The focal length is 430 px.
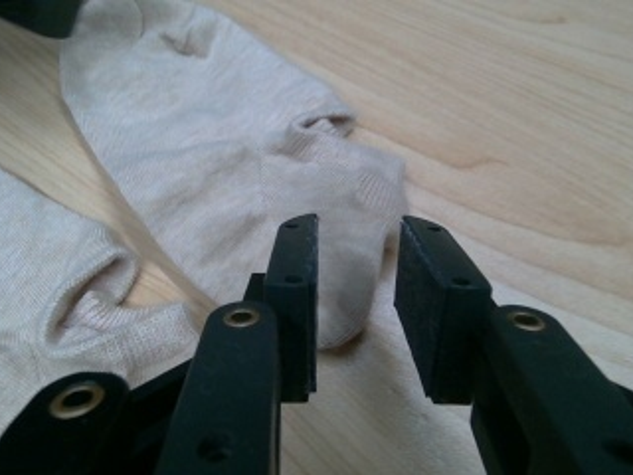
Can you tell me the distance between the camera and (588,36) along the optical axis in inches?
7.43

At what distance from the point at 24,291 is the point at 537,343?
0.465ft

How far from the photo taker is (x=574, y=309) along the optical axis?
0.406ft

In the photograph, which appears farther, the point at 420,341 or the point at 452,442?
the point at 452,442

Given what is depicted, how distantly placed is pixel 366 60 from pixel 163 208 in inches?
4.21

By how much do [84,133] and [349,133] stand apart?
0.101 m

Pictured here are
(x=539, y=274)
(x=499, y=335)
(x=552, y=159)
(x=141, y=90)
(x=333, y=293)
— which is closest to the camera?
(x=499, y=335)

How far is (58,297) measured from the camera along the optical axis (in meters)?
0.122

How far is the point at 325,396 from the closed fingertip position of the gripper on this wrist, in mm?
37

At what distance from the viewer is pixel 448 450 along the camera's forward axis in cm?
10.6

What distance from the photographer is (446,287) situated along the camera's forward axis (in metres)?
0.071

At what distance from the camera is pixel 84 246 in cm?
14.0

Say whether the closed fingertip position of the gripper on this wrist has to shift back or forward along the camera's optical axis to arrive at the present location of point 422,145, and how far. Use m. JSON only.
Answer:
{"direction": "forward", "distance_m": 0.046}

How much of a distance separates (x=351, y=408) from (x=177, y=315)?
0.054 meters

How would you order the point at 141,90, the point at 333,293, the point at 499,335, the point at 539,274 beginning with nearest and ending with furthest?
the point at 499,335 < the point at 333,293 < the point at 539,274 < the point at 141,90

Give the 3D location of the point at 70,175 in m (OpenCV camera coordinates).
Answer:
(-0.090, -0.023, 0.157)

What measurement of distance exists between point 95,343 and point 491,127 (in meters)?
0.152

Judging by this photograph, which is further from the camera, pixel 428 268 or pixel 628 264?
pixel 628 264

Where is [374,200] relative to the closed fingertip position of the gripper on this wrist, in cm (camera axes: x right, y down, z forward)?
(0.6, -1.7, 1.2)

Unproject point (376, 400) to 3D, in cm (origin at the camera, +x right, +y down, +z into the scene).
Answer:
(1.6, 4.3, 11.3)

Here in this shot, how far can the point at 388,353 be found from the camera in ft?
0.391

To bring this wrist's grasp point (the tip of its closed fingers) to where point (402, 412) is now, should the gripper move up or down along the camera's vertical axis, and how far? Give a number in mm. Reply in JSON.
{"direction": "down", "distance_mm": 39}

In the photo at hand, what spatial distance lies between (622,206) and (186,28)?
18.3 cm

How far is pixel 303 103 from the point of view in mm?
160

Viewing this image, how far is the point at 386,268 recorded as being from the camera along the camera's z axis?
11.9cm

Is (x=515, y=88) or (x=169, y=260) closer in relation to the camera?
(x=169, y=260)

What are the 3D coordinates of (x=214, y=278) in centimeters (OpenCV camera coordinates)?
(-2.8, 1.1, 12.1)
